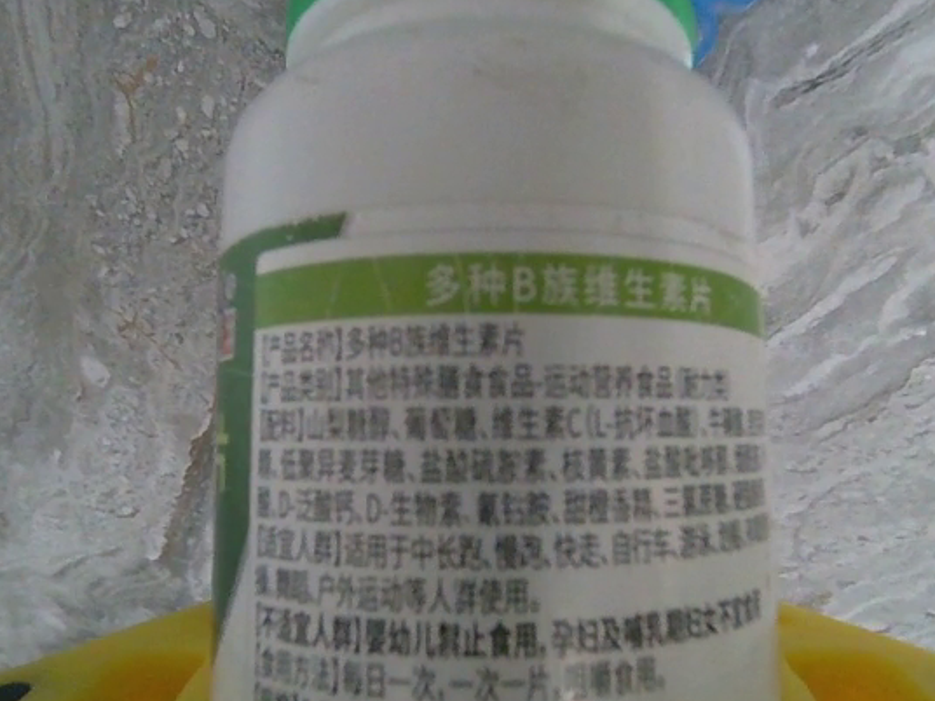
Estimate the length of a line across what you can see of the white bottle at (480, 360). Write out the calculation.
Physical size: about 4.4 cm
Opposite edges: (222, 360), (763, 360)
Size in pixels = 763 - 222 = 541 px
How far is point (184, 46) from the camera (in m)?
0.135
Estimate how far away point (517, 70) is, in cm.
4.8
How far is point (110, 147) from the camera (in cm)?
15.4
